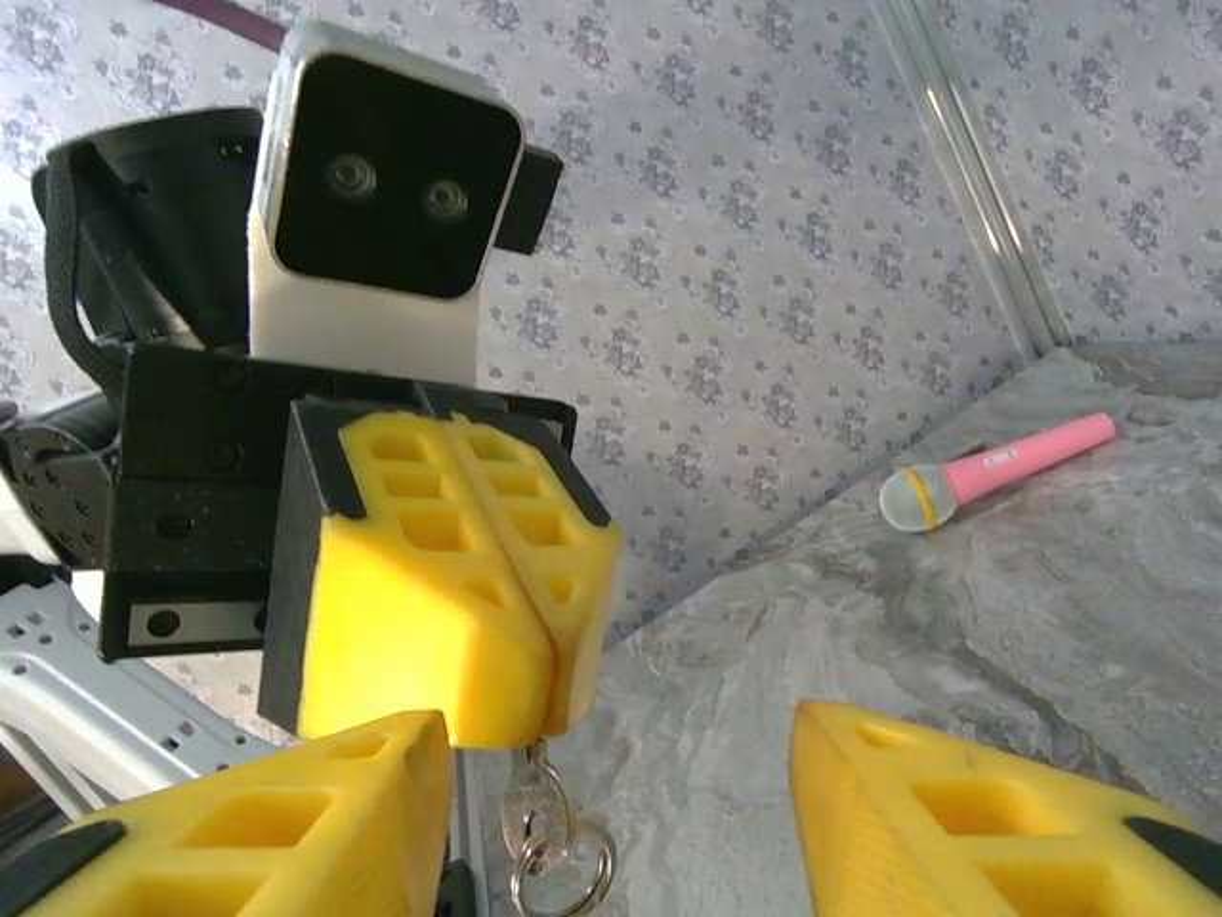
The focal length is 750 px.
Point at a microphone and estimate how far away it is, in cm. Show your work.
Location: (923, 495)
Edges: (881, 509), (1088, 450)
Apparent span = √((1088 - 881)² + (509 - 450)²) = 215 px
Real span ≈ 16.1 cm
Distance = focal length × real span / apparent span = 750 × 16.1 / 215 = 56.2 cm
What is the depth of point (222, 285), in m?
0.198
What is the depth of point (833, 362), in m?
0.775
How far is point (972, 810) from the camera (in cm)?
7.2
